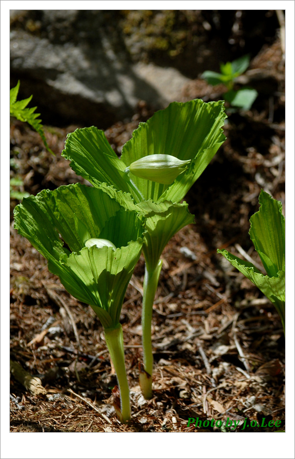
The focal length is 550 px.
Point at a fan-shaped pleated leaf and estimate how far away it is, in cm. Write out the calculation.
Pixel: (179, 143)
Endpoints: (137, 188), (219, 101)
Span in pixels = sqrt((219 - 137)^2 + (188 - 101)^2) = 120 px
Real span ≈ 7.6 cm
Depth = focal length * real span / span in pixels = 550 * 7.6 / 120 = 34.8 cm
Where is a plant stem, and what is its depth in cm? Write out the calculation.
Pixel: (147, 325)
Endpoints: (145, 398), (159, 260)
Span in pixels = sqrt((159 - 145)^2 + (398 - 260)^2) = 139 px
Real span ≈ 9.2 cm
Depth = focal length * real span / span in pixels = 550 * 9.2 / 139 = 36.4 cm
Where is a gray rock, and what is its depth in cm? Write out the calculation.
Pixel: (83, 69)
Endpoints: (10, 41), (179, 99)
Span in pixels = sqrt((179 - 10)^2 + (99 - 41)^2) = 179 px
Real span ≈ 20.3 cm
Depth = focal length * real span / span in pixels = 550 * 20.3 / 179 = 62.4 cm
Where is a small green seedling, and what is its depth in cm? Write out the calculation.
Pixel: (153, 181)
Endpoints: (146, 397), (161, 112)
Span in pixels = sqrt((161 - 146)^2 + (397 - 112)^2) = 285 px
Real span ≈ 17.9 cm
Depth = focal length * real span / span in pixels = 550 * 17.9 / 285 = 34.5 cm
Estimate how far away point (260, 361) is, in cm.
43.7
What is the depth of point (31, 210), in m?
0.316
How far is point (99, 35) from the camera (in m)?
0.639
